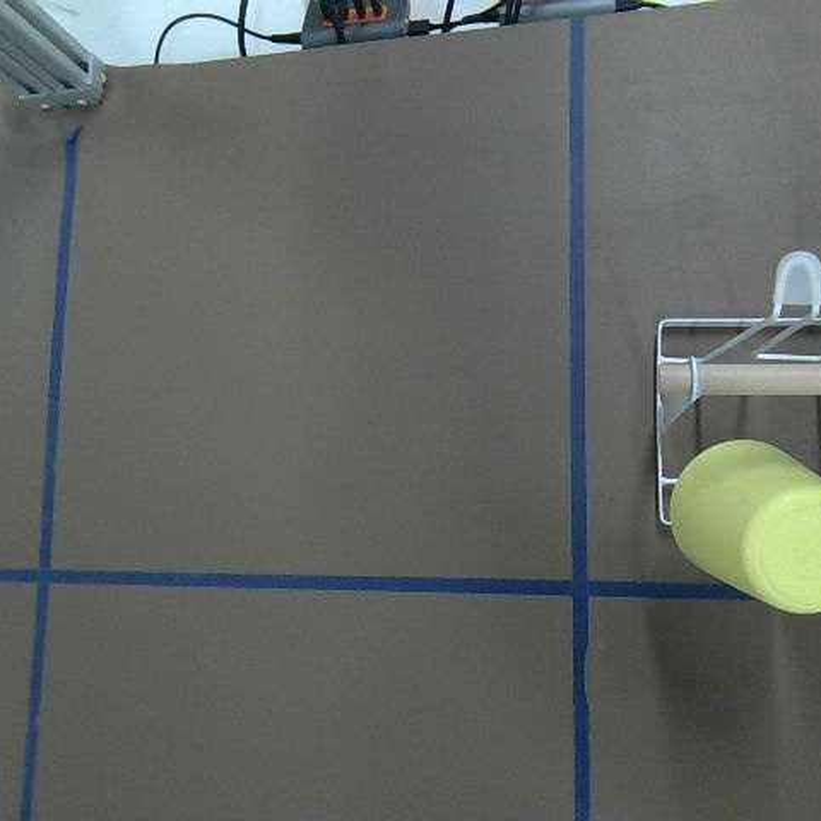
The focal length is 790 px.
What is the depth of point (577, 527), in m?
0.517
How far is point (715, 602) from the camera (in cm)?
49.3
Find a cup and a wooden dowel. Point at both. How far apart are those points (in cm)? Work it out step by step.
Cup: at (756, 520), depth ≈ 34.2 cm
Wooden dowel: at (806, 377), depth ≈ 33.5 cm
Offset in the image plane ≈ 6.5 cm
Depth offset = 34.2 - 33.5 = 0.7 cm
Distance = √(offset in the image plane² + depth offset²) = √(6.5² + 0.7²) = 6.5 cm
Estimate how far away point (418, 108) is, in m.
0.582
